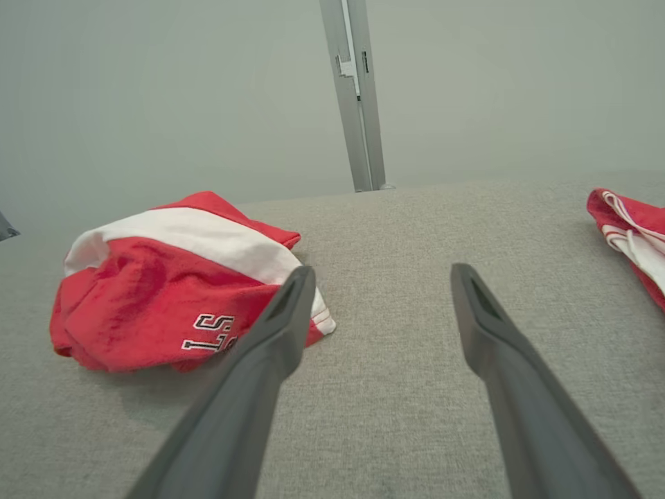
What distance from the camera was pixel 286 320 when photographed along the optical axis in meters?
0.088

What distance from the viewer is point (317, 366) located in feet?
0.732

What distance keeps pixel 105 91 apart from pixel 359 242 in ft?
2.121

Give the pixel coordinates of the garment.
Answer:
[177, 285]

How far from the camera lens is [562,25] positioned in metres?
0.480

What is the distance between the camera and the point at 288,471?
17.5cm

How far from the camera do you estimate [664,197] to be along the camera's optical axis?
0.307 m

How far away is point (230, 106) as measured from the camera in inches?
25.90

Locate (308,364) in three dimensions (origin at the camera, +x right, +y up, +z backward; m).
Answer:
(-0.015, -0.075, -0.226)

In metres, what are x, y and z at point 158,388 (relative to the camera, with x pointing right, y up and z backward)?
(-0.112, -0.090, -0.232)

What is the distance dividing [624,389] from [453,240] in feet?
0.540

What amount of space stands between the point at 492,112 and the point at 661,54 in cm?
26.7

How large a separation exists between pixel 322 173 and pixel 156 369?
1.755 ft

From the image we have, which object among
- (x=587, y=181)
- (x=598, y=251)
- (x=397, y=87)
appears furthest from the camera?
(x=397, y=87)

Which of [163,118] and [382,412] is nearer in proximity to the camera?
[382,412]

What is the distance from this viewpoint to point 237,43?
0.588 m

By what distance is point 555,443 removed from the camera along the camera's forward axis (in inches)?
2.14

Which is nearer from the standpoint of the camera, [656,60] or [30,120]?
[656,60]
